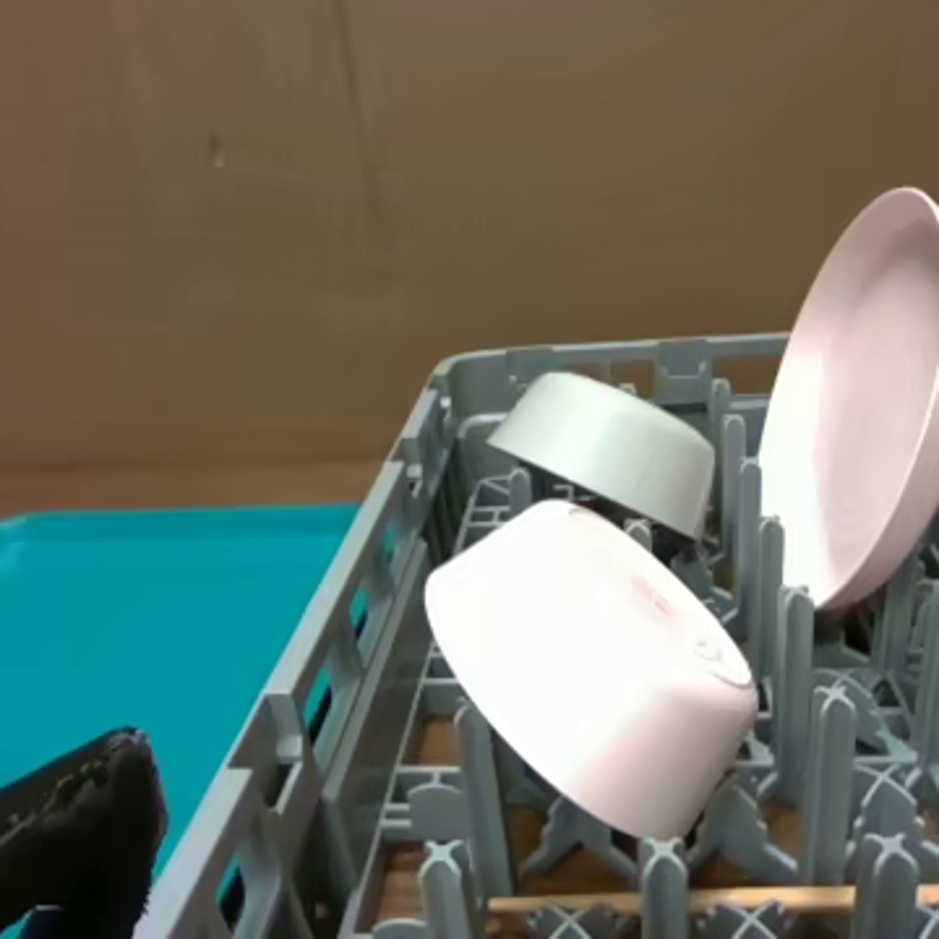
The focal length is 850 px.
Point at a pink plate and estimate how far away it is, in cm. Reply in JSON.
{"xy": [877, 374], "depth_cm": 37.8}
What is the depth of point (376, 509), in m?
0.34
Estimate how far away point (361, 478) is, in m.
0.61
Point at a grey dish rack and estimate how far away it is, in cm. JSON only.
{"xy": [387, 820], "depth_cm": 30.5}
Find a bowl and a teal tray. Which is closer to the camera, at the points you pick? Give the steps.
Bowl: pixel (596, 661), depth ~ 23.5 cm
Teal tray: pixel (79, 624), depth ~ 46.6 cm
Compare the depths: 23.5 < 46.6
Answer: bowl
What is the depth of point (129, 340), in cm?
63.0
